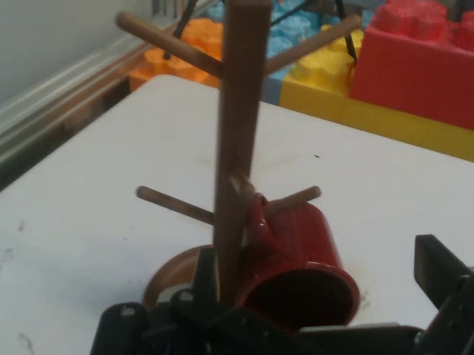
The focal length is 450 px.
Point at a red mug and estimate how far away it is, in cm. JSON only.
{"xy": [293, 281], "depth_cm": 40.3}
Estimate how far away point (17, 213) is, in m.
0.524
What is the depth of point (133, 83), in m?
0.963
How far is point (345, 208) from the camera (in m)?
0.565
